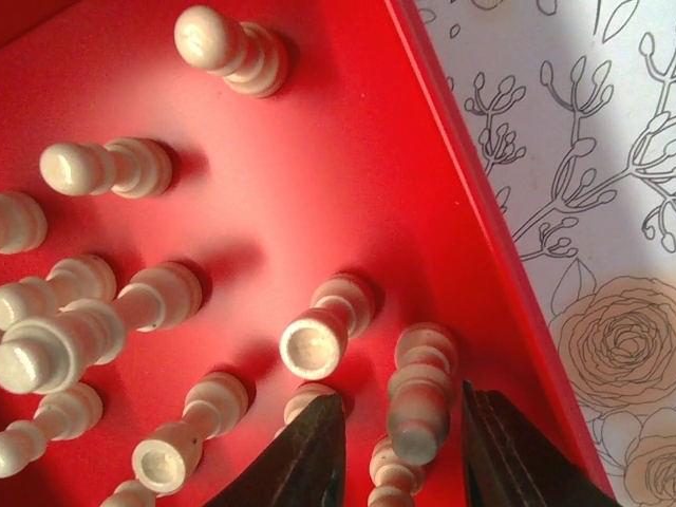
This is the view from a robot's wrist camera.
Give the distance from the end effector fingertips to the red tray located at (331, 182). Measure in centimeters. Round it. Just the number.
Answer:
6
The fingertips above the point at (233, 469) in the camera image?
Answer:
yes
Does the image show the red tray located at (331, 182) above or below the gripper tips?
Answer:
above
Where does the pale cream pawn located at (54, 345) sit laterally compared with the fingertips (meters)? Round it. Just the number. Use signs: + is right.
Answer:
-0.07
